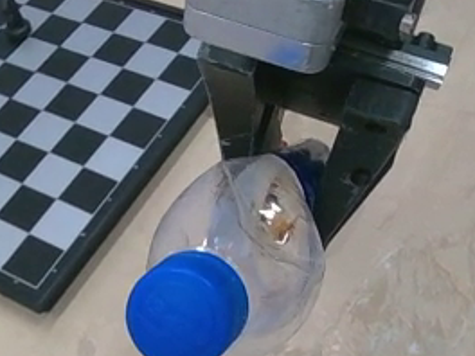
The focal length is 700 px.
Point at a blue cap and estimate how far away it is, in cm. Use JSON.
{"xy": [186, 310], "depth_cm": 19.2}
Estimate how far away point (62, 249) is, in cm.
51.7
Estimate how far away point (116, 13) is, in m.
0.652
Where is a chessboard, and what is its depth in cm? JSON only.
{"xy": [54, 124], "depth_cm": 58.4}
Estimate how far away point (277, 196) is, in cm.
24.6
